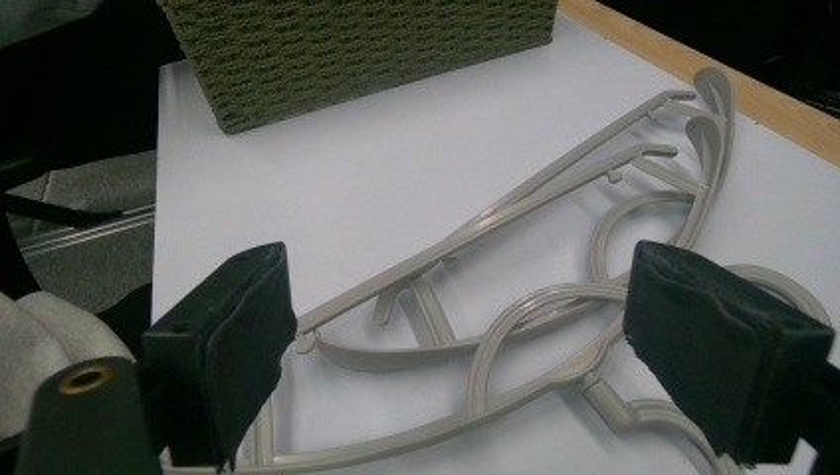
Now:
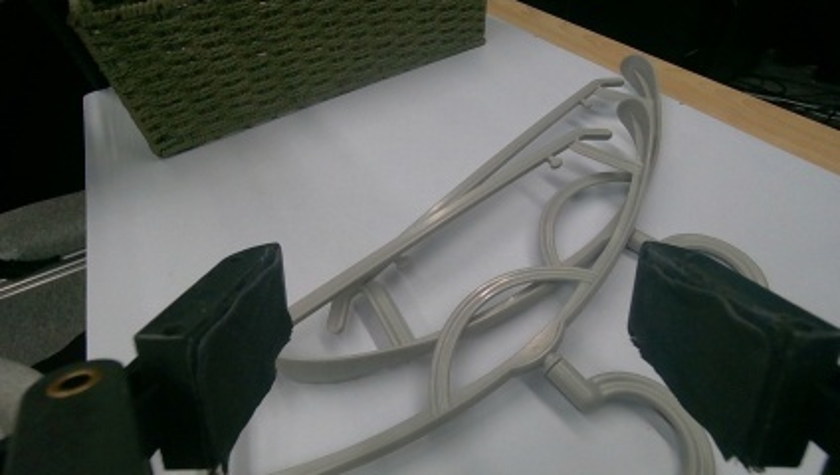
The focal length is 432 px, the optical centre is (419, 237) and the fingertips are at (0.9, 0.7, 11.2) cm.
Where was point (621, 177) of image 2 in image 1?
[681, 197]
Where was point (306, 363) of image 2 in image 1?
[349, 351]
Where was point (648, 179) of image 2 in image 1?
[712, 202]
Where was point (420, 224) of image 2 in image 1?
[470, 228]
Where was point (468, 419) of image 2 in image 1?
[502, 426]
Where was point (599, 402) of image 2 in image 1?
[635, 427]
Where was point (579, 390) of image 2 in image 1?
[616, 413]
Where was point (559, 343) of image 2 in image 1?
[601, 362]
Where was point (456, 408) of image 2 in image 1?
[491, 414]
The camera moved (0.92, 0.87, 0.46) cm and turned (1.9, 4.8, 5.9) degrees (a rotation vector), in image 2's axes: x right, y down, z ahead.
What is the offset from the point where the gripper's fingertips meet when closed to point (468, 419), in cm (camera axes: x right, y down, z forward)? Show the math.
In image 1: (502, 426)
Lens distortion: small
Corrected for the turn = (502, 426) rotated by (-1.9, -4.8, -5.9) degrees = (486, 433)
Disparity in x = 486 - 468 = 18 px
Pixels from centre = 486 - 419 = 67 px
Depth = (focal length * move right - pixels from centre * move ahead) / disparity = (432 * 0.92 - 67 * 0.46) / 18 = (397.44 - 30.82) / 18 = 366.62 / 18 = 20.4 cm
Right of the camera = (x - centre x) * depth / focal length = (468 - 419) * 20.4 / 432 = 2.3 cm
Down from the camera = (y - centre y) * depth / focal length = (419 - 237) * 20.4 / 432 = 8.6 cm
Offset = (right, down, depth) - fingertips = (2.3, 8.6, 20.4) - (0.9, 0.7, 11.2) = (1.4, 7.9, 9.2) cm
Is that point where the fingertips would close? no
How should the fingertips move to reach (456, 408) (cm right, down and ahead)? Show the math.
In image 1: (491, 414)
Lens distortion: small
Corrected for the turn = (491, 414) rotated by (-1.9, -4.8, -5.9) degrees = (474, 422)
Disparity in x = 474 - 456 = 18 px
Pixels from centre = 474 - 419 = 55 px
Depth = (focal length * move right - pixels from centre * move ahead) / disparity = (432 * 0.92 - 55 * 0.46) / 18 = (397.44 - 25.3) / 18 = 372.14 / 18 = 20.7 cm
Right of the camera = (x - centre x) * depth / focal length = (456 - 419) * 20.7 / 432 = 1.8 cm
Down from the camera = (y - centre y) * depth / focal length = (408 - 237) * 20.7 / 432 = 8.2 cm
Offset = (right, down, depth) - fingertips = (1.8, 8.2, 20.7) - (0.9, 0.7, 11.2) = (0.9, 7.5, 9.5) cm
Is that point where the fingertips would close? no
